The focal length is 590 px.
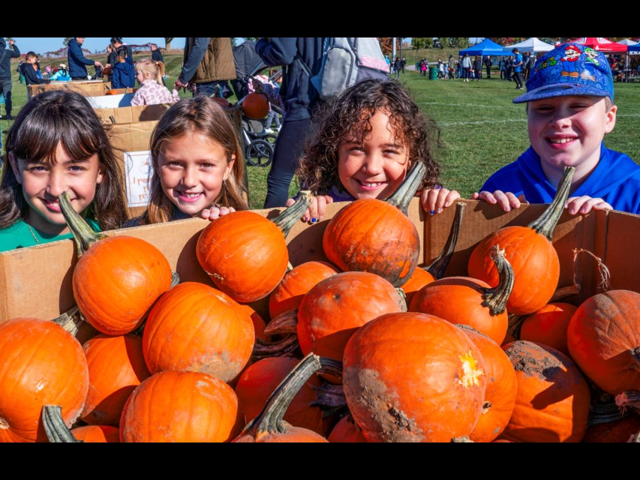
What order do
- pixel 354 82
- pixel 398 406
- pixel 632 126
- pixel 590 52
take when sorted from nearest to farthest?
1. pixel 398 406
2. pixel 590 52
3. pixel 354 82
4. pixel 632 126

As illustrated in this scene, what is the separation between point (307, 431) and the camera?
4.83 ft

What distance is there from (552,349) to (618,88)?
1355 inches

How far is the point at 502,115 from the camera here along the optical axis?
18602 mm

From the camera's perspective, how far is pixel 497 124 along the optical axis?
52.7 feet

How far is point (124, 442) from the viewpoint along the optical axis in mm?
1580

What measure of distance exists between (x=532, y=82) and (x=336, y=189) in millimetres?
1207

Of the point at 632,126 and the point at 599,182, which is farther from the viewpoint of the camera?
the point at 632,126

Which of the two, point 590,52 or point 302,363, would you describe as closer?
point 302,363

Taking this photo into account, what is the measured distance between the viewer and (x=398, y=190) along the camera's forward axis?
2573mm

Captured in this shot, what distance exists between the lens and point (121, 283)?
1.91m

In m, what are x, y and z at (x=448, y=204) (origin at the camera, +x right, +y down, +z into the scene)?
(0.57, -0.16, 2.62)

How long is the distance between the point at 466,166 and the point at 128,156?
21.2 ft

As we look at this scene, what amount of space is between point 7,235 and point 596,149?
9.71 ft

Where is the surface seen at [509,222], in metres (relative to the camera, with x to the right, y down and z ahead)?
(0.81, -0.08, 2.51)

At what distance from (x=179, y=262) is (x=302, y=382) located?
996 mm

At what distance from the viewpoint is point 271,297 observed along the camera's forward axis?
7.45ft

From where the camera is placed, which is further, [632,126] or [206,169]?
[632,126]

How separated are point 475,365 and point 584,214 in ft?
3.94

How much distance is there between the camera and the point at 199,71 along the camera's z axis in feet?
27.8

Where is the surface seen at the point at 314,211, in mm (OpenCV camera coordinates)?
(-22, -122, 2496)

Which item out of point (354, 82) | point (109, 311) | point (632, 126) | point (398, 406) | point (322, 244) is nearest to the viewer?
point (398, 406)

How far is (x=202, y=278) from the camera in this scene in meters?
2.31
